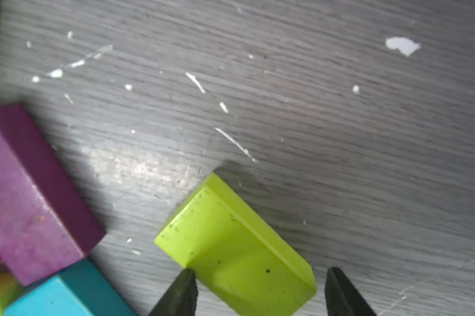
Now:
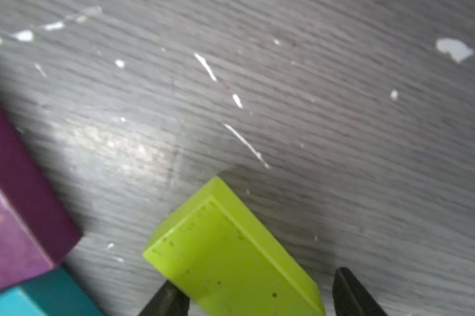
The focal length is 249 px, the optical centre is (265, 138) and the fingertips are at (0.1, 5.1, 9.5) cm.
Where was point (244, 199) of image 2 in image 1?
[237, 191]
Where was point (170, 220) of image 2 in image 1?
[175, 211]
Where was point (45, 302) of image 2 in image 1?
[78, 288]
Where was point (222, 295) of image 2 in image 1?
[222, 273]
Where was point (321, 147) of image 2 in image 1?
[299, 140]
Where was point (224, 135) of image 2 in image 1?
[215, 137]
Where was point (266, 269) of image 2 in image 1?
[258, 247]
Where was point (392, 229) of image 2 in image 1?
[372, 208]
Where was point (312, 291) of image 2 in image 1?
[302, 268]
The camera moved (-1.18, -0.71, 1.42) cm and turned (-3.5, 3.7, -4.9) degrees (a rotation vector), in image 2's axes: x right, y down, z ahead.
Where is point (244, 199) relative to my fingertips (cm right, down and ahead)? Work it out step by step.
Match in image 1: (237, 191)
Lens distortion: small
With the camera's turn undone = (237, 191) rotated by (3.5, -3.7, 4.9) degrees = (217, 172)
Disparity in x = 217 − 244 = -27 px
Pixels from centre = 217 − 265 = -48 px
Depth = (focal length × move right − pixels from centre × move ahead) / disparity = (249 × (-1.18) − (-48) × 1.42) / (-27) = (-293.82 − (-68.16)) / (-27) = -225.66 / (-27) = 8.4 cm
Right of the camera ≈ -0.7 cm
Down from the camera ≈ 1.9 cm
Offset = (right, down, depth) − fingertips = (-0.7, 1.9, 8.4) − (0.1, 5.1, 9.5) = (-0.8, -3.2, -1.1) cm
Between the fingers? no
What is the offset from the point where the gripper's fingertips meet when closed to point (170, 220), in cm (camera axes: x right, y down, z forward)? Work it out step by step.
Match in image 1: (175, 211)
Lens distortion: small
With the camera's turn undone = (175, 211) rotated by (3.5, -3.7, 4.9) degrees = (153, 188)
Disparity in y = 188 − 220 = -32 px
Pixels from centre = 188 − 138 = 50 px
Depth = (focal length × move down − pixels from centre × move ahead) / disparity = (249 × (-0.71) − 50 × 1.42) / (-32) = (-176.79 − 71) / (-32) = -247.79 / (-32) = 7.7 cm
Right of the camera ≈ -3.0 cm
Down from the camera ≈ 2.4 cm
Offset = (right, down, depth) − fingertips = (-3.0, 2.4, 7.7) − (0.1, 5.1, 9.5) = (-3.1, -2.7, -1.8) cm
Between the fingers? no
